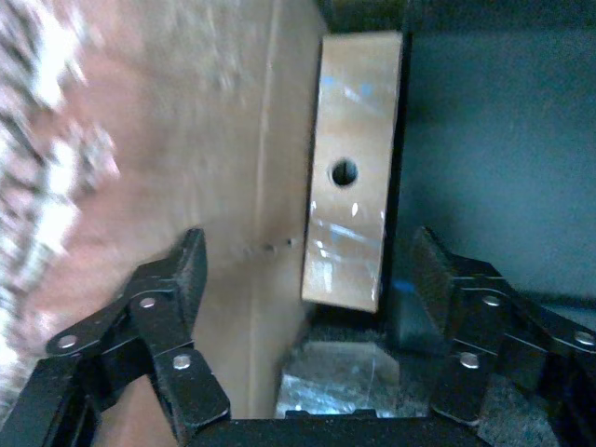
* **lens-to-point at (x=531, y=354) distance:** 4.2 inches
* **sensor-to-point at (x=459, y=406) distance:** 3.1 inches
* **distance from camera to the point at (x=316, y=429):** 2.9 inches
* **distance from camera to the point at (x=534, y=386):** 4.3 inches
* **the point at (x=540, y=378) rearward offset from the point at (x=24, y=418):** 1.2 inches
